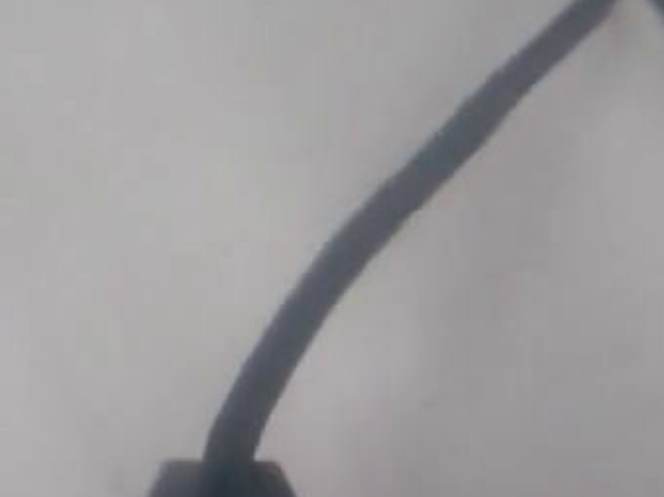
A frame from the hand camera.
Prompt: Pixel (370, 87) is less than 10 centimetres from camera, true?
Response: no

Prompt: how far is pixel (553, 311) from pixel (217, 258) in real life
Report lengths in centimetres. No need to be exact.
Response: 8 centimetres

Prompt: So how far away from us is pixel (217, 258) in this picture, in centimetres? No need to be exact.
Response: 23 centimetres

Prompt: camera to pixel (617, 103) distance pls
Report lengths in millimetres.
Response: 214 millimetres

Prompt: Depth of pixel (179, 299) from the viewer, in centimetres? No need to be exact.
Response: 23 centimetres

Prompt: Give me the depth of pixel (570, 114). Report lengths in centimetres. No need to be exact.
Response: 22 centimetres

